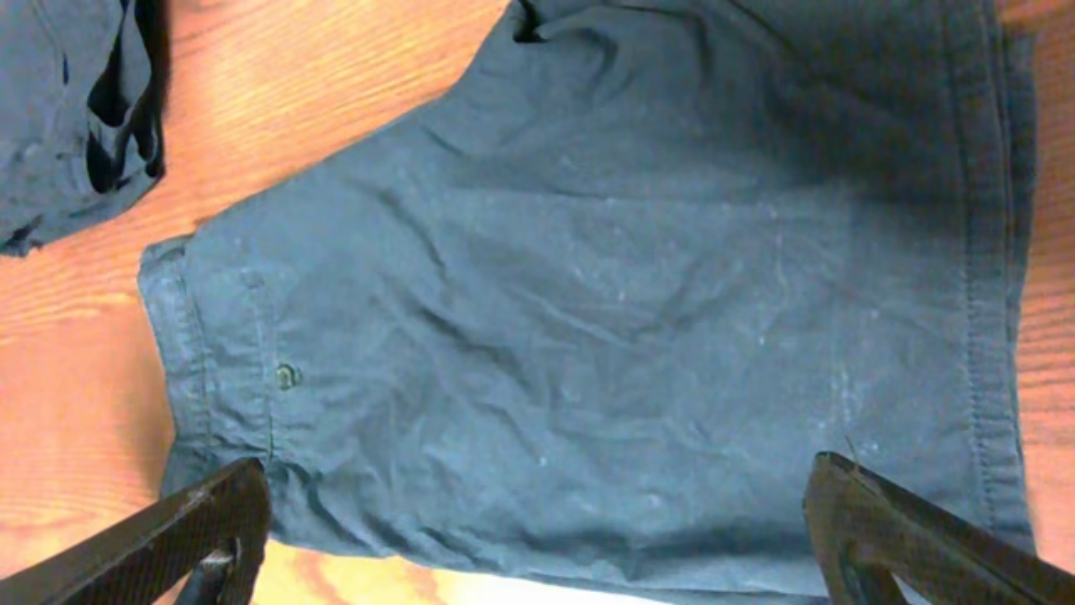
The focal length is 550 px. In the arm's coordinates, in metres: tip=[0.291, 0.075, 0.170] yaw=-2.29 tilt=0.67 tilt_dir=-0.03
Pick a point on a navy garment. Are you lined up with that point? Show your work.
Navy garment: at (644, 278)
Where the gripper would land if lowered straight down: (709, 401)
Error right in the picture ≈ -0.031 m
Error up in the picture ≈ 0.059 m
Picture right, in the arm's axes = (cos(yaw), sin(yaw)) = (cos(-2.29), sin(-2.29)) = (-0.659, -0.752)
Picture up, in the arm's axes = (-sin(yaw), cos(yaw)) = (0.752, -0.659)
Move = error right × picture right + error up × picture up = -0.031 × (-0.659, -0.752) + 0.059 × (0.752, -0.659) = (0.065, -0.016) m
New position = tip + move = (0.291, 0.075) + (0.065, -0.016) = (0.356, 0.059) m
Distance to move = √(0.065² + (-0.016)²) = 0.067 m
Lined up (within 0.02 m)? 0.067 ≥ 0.02, so no
